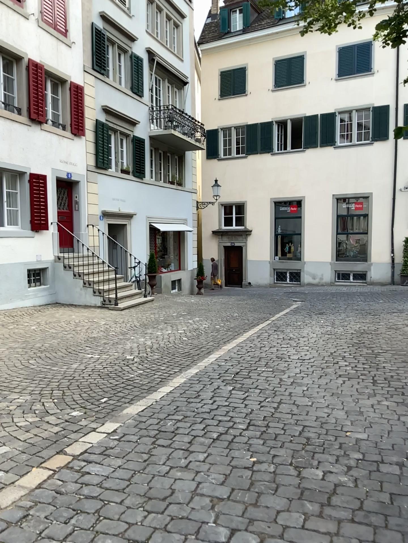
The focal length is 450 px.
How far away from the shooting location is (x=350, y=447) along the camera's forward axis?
3082 millimetres

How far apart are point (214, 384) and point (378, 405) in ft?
5.11

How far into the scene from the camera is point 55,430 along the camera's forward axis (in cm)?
339

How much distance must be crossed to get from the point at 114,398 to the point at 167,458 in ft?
4.38

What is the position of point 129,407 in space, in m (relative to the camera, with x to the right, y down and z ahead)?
(-0.66, 1.20, 3.94)

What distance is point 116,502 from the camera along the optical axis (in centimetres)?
241

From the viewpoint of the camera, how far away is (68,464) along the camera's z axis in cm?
287

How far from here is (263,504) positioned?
7.81 ft

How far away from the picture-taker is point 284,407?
389cm

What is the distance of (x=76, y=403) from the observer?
3.99 m

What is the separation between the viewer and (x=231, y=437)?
3275 millimetres

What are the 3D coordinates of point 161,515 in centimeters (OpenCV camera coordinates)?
(-22, 124, 229)

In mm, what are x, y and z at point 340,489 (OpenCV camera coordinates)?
(758, 1236, 2535)

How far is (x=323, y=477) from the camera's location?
2.68m
